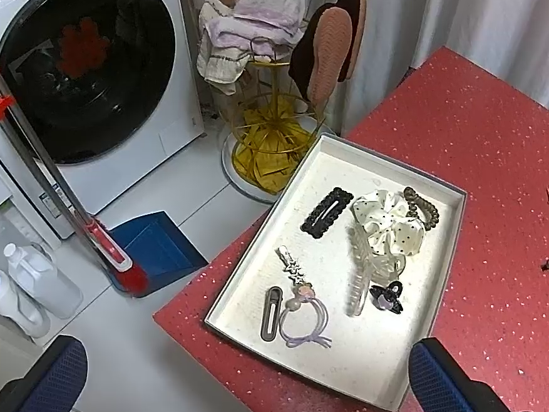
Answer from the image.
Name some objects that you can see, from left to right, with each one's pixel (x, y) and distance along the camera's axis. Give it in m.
- white plastic bottle: [34, 272], 0.850 m
- blue dustpan: [166, 255], 1.086 m
- black hair clip: [273, 303], 0.410 m
- brown slipper: [302, 60], 0.771 m
- black hair clip: [331, 206], 0.467 m
- brown slipper: [333, 37], 0.702 m
- clear claw clip: [370, 267], 0.411 m
- white scrunchie: [383, 215], 0.416 m
- black hair clip: [385, 298], 0.393 m

